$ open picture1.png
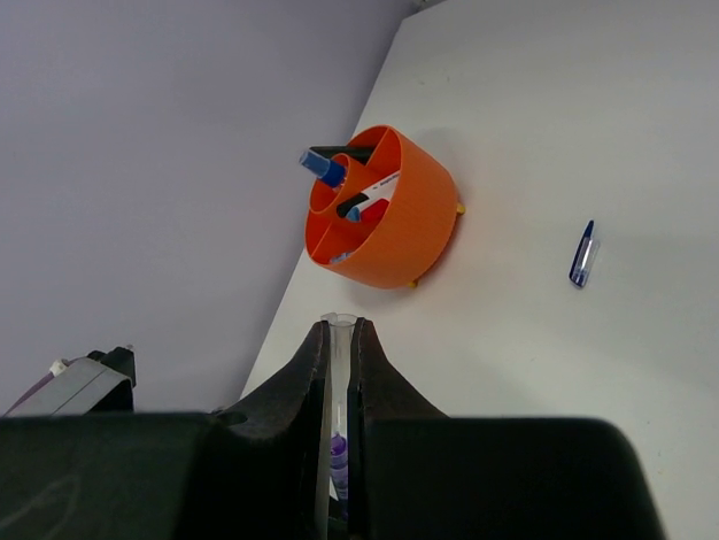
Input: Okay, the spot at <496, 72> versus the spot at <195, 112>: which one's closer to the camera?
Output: the spot at <496, 72>
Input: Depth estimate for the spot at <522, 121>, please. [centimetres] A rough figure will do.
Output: 42 centimetres
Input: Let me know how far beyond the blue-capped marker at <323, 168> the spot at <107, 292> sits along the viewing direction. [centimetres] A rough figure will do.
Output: 19 centimetres
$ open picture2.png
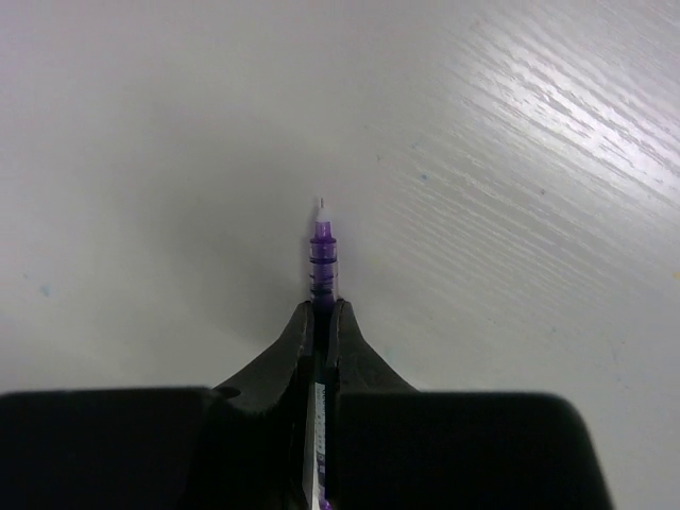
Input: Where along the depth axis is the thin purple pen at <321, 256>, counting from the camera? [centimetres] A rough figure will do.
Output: 14 centimetres
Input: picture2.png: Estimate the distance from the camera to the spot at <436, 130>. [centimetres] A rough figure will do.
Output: 13 centimetres
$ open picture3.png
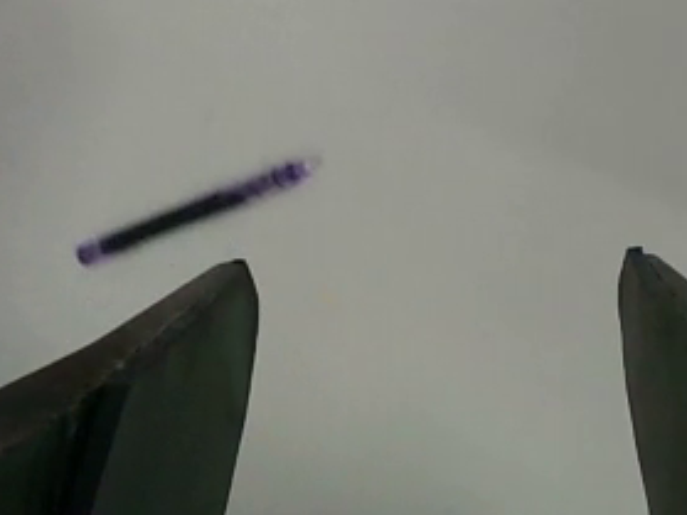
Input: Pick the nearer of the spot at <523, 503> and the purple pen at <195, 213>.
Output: the spot at <523, 503>
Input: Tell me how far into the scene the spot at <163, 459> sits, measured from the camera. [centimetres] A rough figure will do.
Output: 11 centimetres
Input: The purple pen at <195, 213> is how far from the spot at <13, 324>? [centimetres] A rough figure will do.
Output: 10 centimetres
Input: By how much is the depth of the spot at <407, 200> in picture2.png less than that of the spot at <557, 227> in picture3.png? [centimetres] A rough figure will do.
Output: 21 centimetres
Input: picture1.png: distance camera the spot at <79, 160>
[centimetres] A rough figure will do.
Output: 55 centimetres
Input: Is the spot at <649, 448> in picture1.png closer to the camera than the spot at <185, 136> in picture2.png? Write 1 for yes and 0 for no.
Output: 0
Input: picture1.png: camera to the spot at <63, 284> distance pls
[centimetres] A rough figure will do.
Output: 57 centimetres
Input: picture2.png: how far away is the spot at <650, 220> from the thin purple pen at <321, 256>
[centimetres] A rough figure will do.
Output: 11 centimetres
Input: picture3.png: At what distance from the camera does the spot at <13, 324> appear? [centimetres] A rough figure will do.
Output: 46 centimetres
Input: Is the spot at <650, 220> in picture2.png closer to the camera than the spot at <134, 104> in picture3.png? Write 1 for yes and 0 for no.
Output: 1
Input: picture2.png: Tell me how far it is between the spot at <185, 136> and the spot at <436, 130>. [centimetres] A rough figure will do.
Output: 8 centimetres
